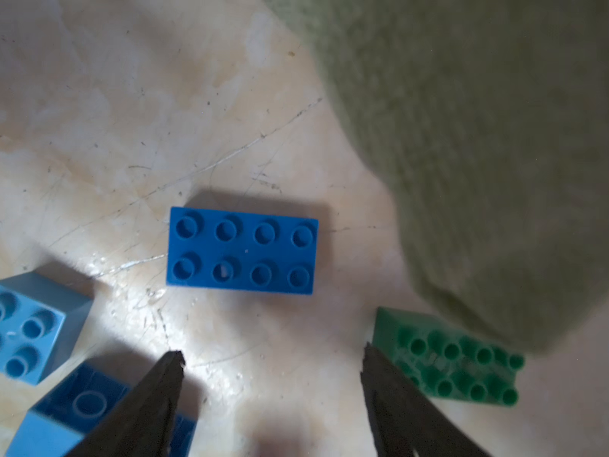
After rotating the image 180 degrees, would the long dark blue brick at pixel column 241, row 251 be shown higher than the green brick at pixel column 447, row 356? No
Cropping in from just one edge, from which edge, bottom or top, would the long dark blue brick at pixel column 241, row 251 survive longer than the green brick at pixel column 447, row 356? Bottom
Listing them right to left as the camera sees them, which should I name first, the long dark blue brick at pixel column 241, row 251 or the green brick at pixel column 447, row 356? The green brick
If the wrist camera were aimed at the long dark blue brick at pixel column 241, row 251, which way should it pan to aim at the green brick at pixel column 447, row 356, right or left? Right
